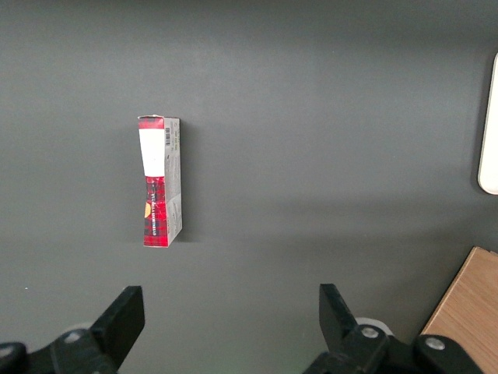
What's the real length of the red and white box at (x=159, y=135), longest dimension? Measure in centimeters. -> 20.6cm
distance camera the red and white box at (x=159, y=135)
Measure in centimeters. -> 44.1cm
